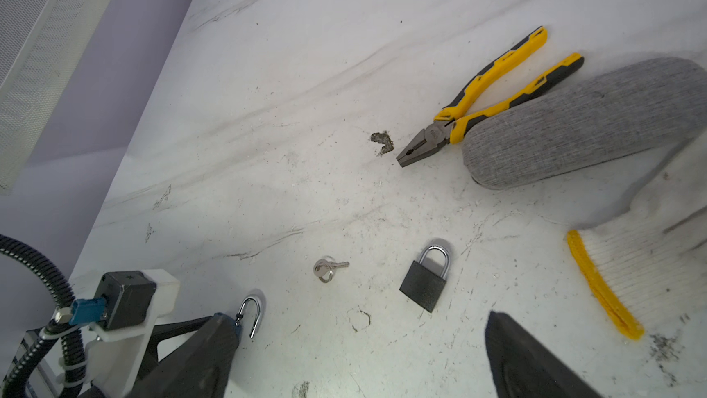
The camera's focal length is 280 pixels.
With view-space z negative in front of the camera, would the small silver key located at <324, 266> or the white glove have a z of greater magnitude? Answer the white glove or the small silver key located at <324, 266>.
the small silver key
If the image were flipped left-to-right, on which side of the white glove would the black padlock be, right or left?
right
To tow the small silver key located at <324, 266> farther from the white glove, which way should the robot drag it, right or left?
left
